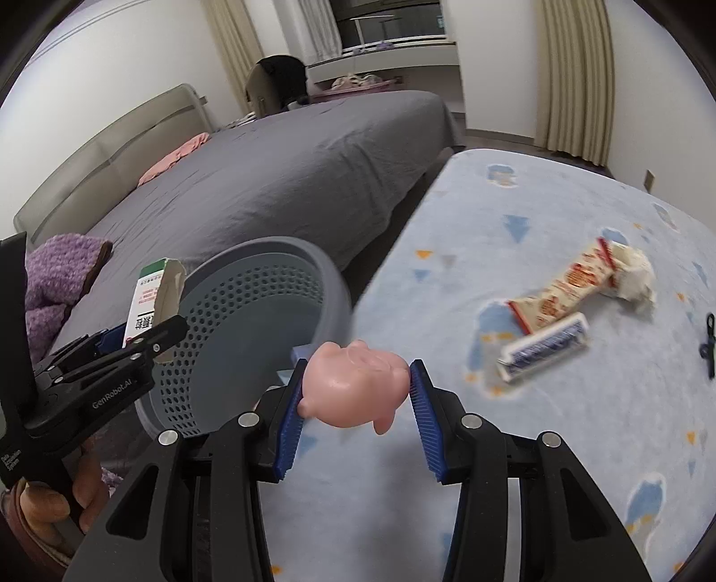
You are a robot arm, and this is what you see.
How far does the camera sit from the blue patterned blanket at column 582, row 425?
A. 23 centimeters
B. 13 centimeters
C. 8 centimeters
B.
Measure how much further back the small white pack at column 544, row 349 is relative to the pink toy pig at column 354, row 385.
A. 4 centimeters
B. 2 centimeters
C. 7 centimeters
C.
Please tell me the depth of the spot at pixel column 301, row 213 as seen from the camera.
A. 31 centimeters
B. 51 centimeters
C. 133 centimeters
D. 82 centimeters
B.
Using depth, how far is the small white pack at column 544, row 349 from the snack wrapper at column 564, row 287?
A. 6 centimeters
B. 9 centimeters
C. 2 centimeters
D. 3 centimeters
A.
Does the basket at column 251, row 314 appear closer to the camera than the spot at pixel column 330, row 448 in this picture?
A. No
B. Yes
A.
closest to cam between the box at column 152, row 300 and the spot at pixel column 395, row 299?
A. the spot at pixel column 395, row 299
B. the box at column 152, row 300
B.
